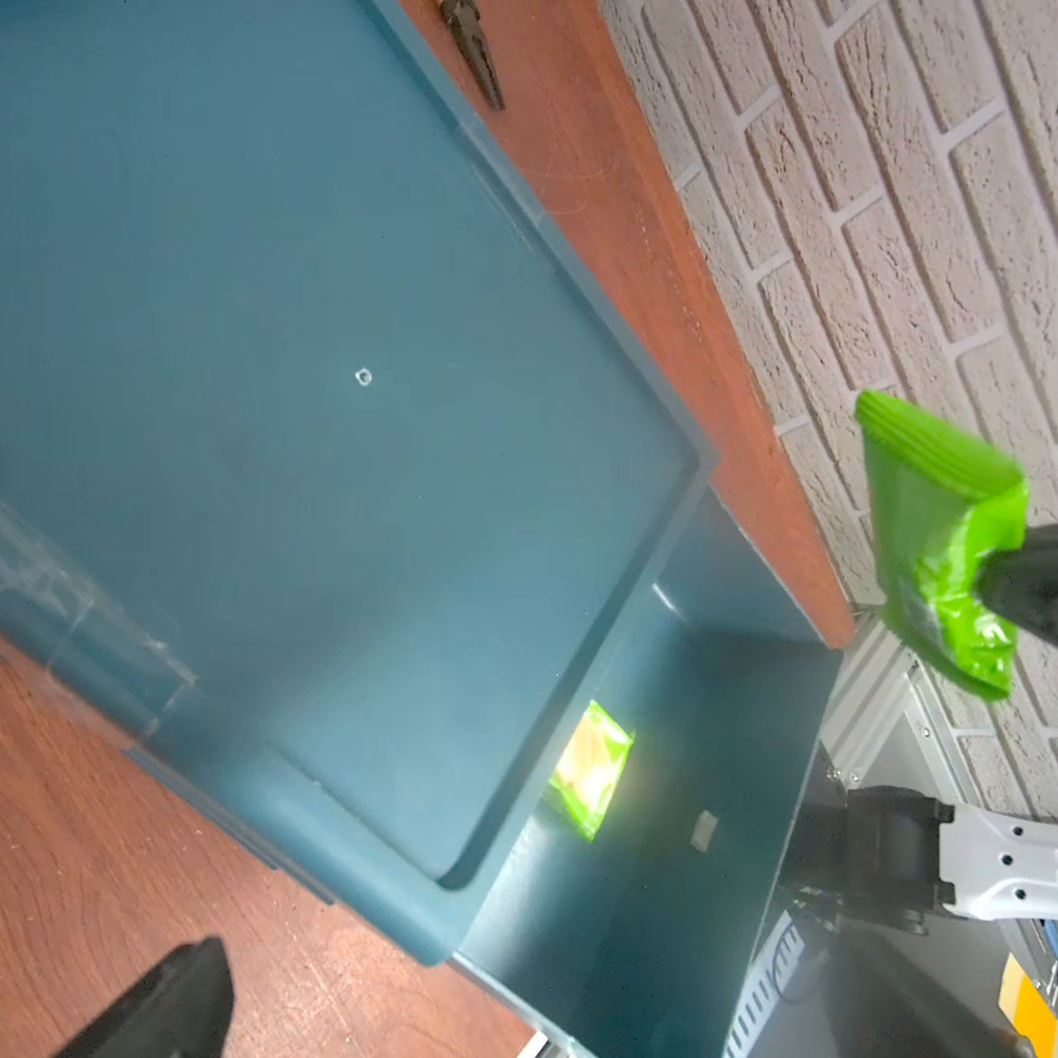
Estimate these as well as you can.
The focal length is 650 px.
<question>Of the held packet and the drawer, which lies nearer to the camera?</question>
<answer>the held packet</answer>
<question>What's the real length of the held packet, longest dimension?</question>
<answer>roughly 7.0 centimetres</answer>
